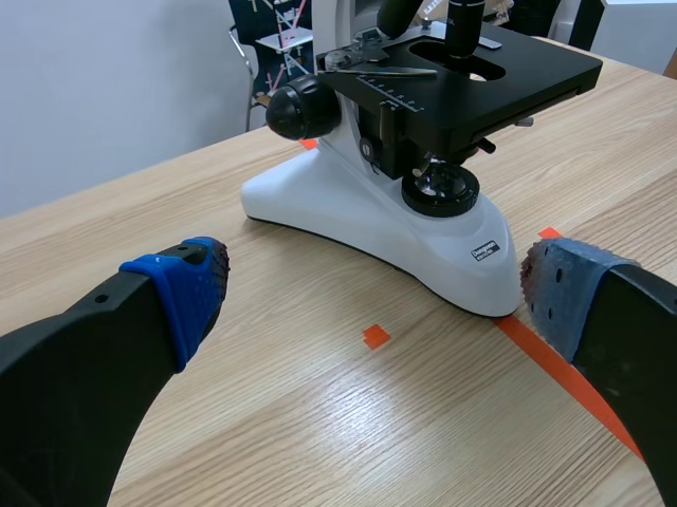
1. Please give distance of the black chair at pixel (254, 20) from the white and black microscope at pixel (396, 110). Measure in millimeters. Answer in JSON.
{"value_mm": 1222}
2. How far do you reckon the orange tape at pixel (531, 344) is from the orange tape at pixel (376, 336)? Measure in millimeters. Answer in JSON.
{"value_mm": 125}
